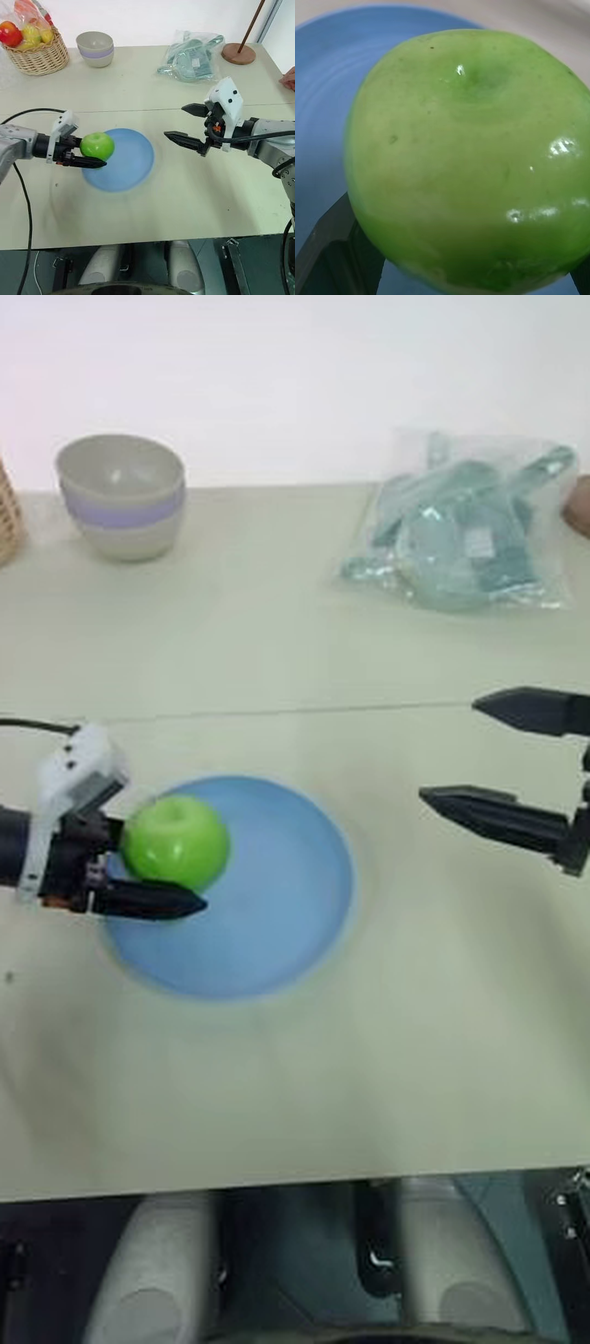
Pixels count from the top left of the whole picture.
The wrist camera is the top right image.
1. Of the spot at pixel [565, 135] and the spot at pixel [317, 102], which has the smaller depth? Tell me briefly.
Pretty sure it's the spot at pixel [565, 135].
2. What's the z-distance of the fruit @ [480, 163] from the camera? Tell me briefly.
About 5.3 centimetres from the camera.
3. Which has more distance from the camera: the spot at pixel [308, 157] or the spot at pixel [532, 74]? Tell me briefly.
The spot at pixel [308, 157] lies farther out.
4. Does the spot at pixel [319, 107] appear closer to the camera than the spot at pixel [509, 112] in this picture? (yes/no)
no
5. The fruit @ [480, 163] to the spot at pixel [565, 135], how far? Tell me briefly.
Estimated: 2.1 centimetres.
6. So how far away from us is the spot at pixel [479, 80] in this picture? Tell me briefly.
Around 6.1 centimetres.
7. What's the length of the vector from the spot at pixel [317, 102] to the spot at pixel [308, 157]? Tell me briefly.
Looks like 3.2 centimetres.
